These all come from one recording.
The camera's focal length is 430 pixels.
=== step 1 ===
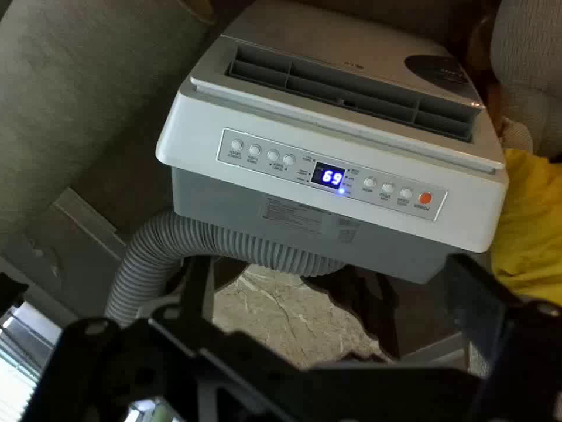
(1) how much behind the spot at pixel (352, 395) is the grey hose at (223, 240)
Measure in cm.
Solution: 86 cm.
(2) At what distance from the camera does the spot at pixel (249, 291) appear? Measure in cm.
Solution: 109 cm.
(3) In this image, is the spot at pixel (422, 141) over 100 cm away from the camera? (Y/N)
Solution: N.
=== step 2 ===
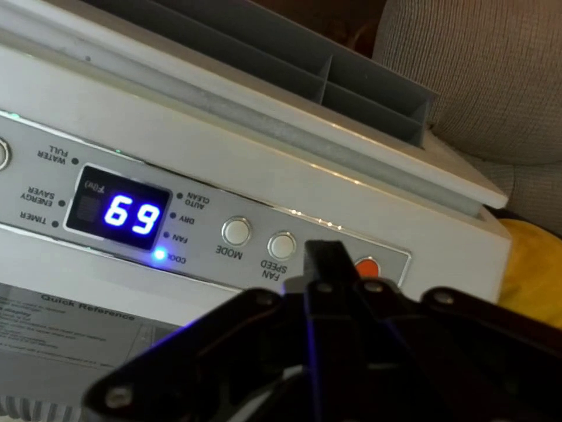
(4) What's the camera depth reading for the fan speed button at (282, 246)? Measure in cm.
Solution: 22 cm.
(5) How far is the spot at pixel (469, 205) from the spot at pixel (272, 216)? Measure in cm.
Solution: 13 cm.
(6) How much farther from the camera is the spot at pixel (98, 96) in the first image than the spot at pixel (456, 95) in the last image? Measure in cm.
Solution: 15 cm.
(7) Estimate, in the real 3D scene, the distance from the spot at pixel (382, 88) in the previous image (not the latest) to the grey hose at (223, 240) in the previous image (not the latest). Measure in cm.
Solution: 49 cm.
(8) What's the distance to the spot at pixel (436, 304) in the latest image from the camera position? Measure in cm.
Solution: 12 cm.
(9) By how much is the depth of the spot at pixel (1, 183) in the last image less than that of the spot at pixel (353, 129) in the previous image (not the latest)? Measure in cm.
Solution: 40 cm.
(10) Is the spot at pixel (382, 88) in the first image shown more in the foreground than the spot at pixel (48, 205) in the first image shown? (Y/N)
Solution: Y.
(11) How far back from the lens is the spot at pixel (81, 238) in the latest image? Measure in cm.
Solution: 19 cm.
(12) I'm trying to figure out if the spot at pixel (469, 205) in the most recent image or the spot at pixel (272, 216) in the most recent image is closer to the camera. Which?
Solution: The spot at pixel (272, 216) in the most recent image.
